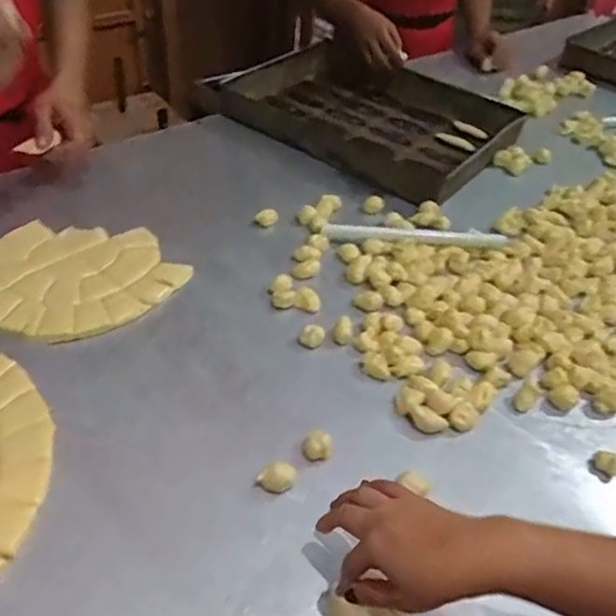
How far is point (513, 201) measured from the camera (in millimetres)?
1191

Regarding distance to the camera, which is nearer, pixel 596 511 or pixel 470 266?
pixel 596 511

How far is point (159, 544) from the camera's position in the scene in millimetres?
548

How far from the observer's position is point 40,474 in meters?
0.581

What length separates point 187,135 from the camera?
3.625 ft

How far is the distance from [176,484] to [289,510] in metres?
0.118

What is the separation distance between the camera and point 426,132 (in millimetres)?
1203

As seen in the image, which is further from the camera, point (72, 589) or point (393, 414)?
point (393, 414)

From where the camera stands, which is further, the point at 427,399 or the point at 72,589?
the point at 427,399

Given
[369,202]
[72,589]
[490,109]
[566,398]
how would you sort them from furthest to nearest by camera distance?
1. [490,109]
2. [369,202]
3. [566,398]
4. [72,589]

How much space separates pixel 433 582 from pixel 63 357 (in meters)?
0.486

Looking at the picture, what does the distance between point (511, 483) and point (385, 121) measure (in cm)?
82.7

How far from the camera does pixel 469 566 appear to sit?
412 mm

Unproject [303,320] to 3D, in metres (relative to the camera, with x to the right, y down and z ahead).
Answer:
(-0.005, 0.016, 0.761)

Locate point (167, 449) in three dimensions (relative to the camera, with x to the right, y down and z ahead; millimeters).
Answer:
(-149, 150, 624)

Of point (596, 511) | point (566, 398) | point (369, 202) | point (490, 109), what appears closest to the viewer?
point (596, 511)

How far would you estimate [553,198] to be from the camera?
104.3 cm

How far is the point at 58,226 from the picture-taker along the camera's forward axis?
94.0cm

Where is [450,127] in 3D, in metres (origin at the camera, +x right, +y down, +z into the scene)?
(0.293, -0.372, 1.209)

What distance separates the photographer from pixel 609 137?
3.974ft

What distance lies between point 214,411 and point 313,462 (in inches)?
5.12

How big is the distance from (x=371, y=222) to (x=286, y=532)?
1.828 ft

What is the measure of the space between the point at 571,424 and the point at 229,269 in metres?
0.495
